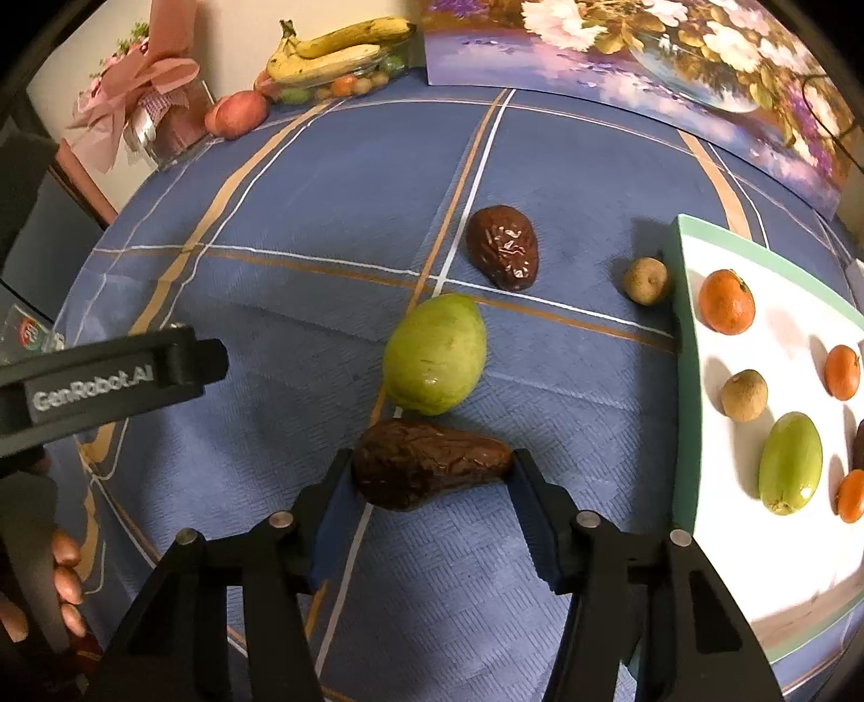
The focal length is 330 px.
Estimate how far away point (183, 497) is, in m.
0.136
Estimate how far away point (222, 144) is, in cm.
31.8
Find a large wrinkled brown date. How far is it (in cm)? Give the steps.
Position in the image: (406, 461)
Opposite edges: (353, 459), (503, 476)
Size in the image = √((503 − 353)² + (476 − 459)²) = 151 px
Real size ≈ 5.2 cm
Depth = focal length × real size / size in the image = 330 × 5.2 / 151 = 11.4 cm
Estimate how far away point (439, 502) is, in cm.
12.5
